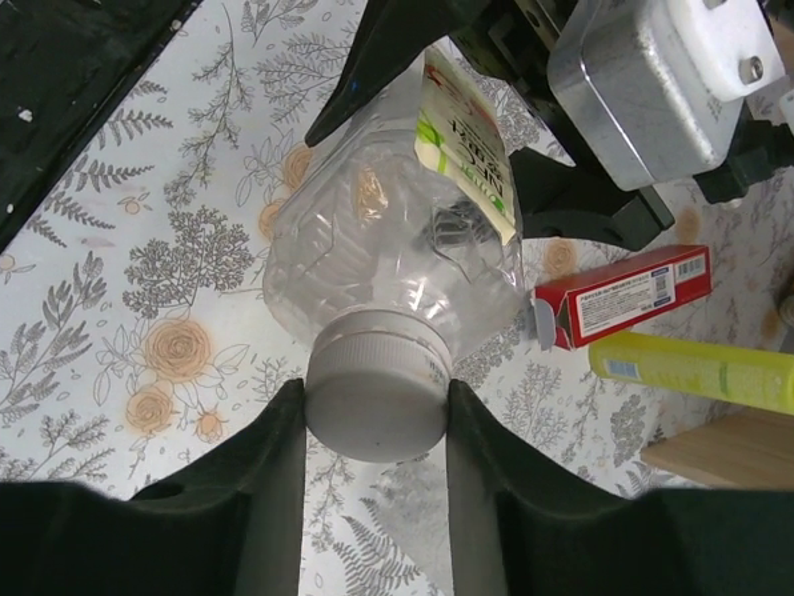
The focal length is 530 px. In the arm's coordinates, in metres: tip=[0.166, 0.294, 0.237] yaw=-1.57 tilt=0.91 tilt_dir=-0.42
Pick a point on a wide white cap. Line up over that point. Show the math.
Wide white cap: pixel (380, 366)
Going straight down, the gripper lands at: (380, 393)
Error right in the picture ≈ -0.007 m
Error up in the picture ≈ 0.010 m
Picture right, in the arm's axes = (cos(yaw), sin(yaw)) = (cos(-1.57), sin(-1.57)) = (0.001, -1.000)
Picture up, in the arm's axes = (-sin(yaw), cos(yaw)) = (1.000, 0.001)
Move = error right * picture right + error up * picture up = -0.007 * (0.001, -1.000) + 0.010 * (1.000, 0.001) = (0.010, 0.007) m
Goal = tip + move = (0.166, 0.294) + (0.010, 0.007) = (0.176, 0.301) m
Length of the move = sqrt(0.010^2 + 0.007^2) = 0.012 m
Lined up already (within 0.02 m)? 0.012 < 0.02, so yes
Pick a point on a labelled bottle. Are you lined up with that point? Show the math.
Labelled bottle: pixel (392, 276)
Going straight down, the gripper lands at: (380, 393)
Error right in the picture ≈ 0.002 m
Error up in the picture ≈ 0.033 m
Picture right, in the arm's axes = (cos(yaw), sin(yaw)) = (cos(-1.57), sin(-1.57)) = (0.001, -1.000)
Picture up, in the arm's axes = (-sin(yaw), cos(yaw)) = (1.000, 0.001)
Move = error right * picture right + error up * picture up = 0.002 * (0.001, -1.000) + 0.033 * (1.000, 0.001) = (0.033, -0.002) m
Goal = tip + move = (0.166, 0.294) + (0.033, -0.002) = (0.199, 0.292) m
Length of the move = sqrt(0.033^2 + (-0.002)^2) = 0.033 m
Lined up (within 0.02 m)? 0.033 >= 0.02, so no
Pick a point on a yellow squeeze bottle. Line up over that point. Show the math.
Yellow squeeze bottle: pixel (768, 380)
Going straight down, the gripper lands at: (380, 393)
Error right in the picture ≈ 0.331 m
Error up in the picture ≈ -0.031 m (measured parallel to the ground, though from here the point appears above the landing spot)
Picture right, in the arm's axes = (cos(yaw), sin(yaw)) = (cos(-1.57), sin(-1.57)) = (0.001, -1.000)
Picture up, in the arm's axes = (-sin(yaw), cos(yaw)) = (1.000, 0.001)
Move = error right * picture right + error up * picture up = 0.331 * (0.001, -1.000) + (-0.031) * (1.000, 0.001) = (-0.031, -0.331) m
Goal = tip + move = (0.166, 0.294) + (-0.031, -0.331) = (0.135, -0.037) m
Length of the move = sqrt((-0.031)^2 + (-0.331)^2) = 0.332 m
Lined up already (within 0.02 m)? 0.332 >= 0.02, so no
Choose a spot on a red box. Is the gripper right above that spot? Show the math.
Red box: pixel (581, 307)
Going straight down, the gripper lands at: (380, 393)
Error right in the picture ≈ 0.275 m
Error up in the picture ≈ 0.016 m
Picture right, in the arm's axes = (cos(yaw), sin(yaw)) = (cos(-1.57), sin(-1.57)) = (0.001, -1.000)
Picture up, in the arm's axes = (-sin(yaw), cos(yaw)) = (1.000, 0.001)
Move = error right * picture right + error up * picture up = 0.275 * (0.001, -1.000) + 0.016 * (1.000, 0.001) = (0.016, -0.275) m
Goal = tip + move = (0.166, 0.294) + (0.016, -0.275) = (0.182, 0.019) m
Length of the move = sqrt(0.016^2 + (-0.275)^2) = 0.275 m
Lined up (within 0.02 m)? 0.275 >= 0.02, so no
